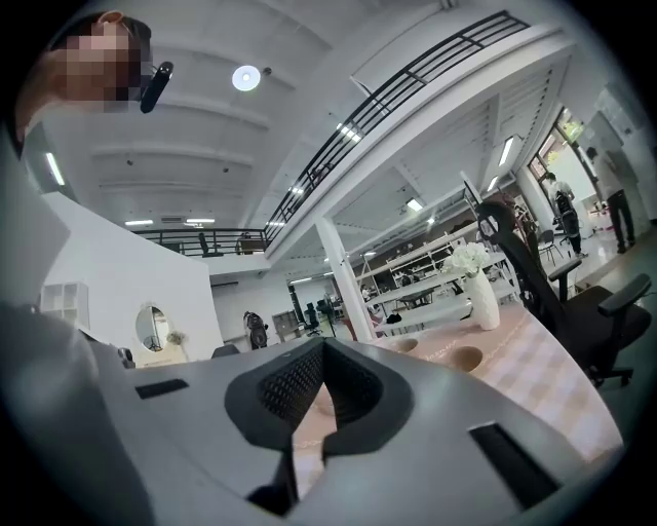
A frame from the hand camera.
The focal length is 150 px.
The point at <372, 173> has a depth from the camera of 1.9 metres.
Relative to the camera, the point at <448, 187> sits at a depth of 3.2 metres.
From where the picture was taken, the point at <242, 146> is about 4.1 metres away.
Along the camera's viewing axis, the point at <365, 330> is 2.2 metres out.
Looking through the camera, the point at <339, 154> is about 2.7 metres away.
